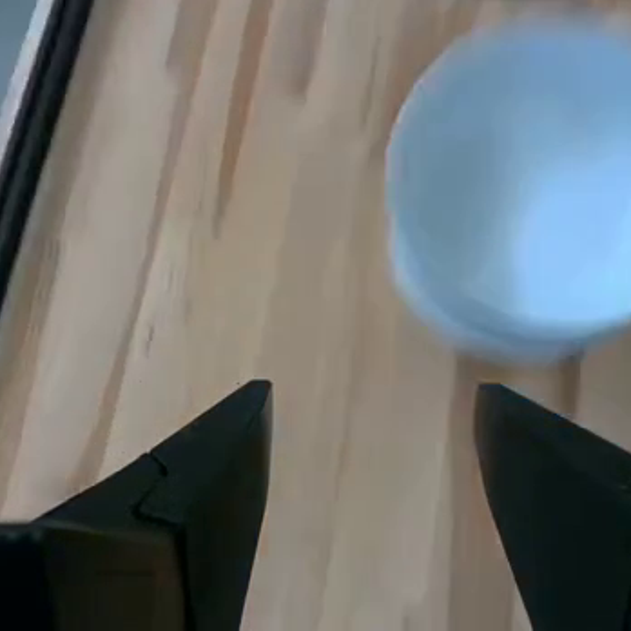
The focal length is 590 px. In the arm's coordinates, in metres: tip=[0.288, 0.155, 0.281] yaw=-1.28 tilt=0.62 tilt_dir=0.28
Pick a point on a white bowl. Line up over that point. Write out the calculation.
White bowl: at (555, 185)
Going straight down, the gripper lands at: (347, 455)
Error right in the picture ≈ 0.117 m
Error up in the picture ≈ 0.144 m
Picture right, in the arm's axes = (cos(yaw), sin(yaw)) = (cos(-1.28), sin(-1.28)) = (0.287, -0.958)
Picture up, in the arm's axes = (-sin(yaw), cos(yaw)) = (0.958, 0.287)
Move = error right · picture right + error up · picture up = 0.117 · (0.287, -0.958) + 0.144 · (0.958, 0.287) = (0.172, -0.071) m
New position = tip + move = (0.288, 0.155) + (0.172, -0.071) = (0.460, 0.084) m
Length of the move = √(0.172² + (-0.071)²) = 0.186 m
Lined up to begin with (within 0.02 m)? 0.186 ≥ 0.02, so no
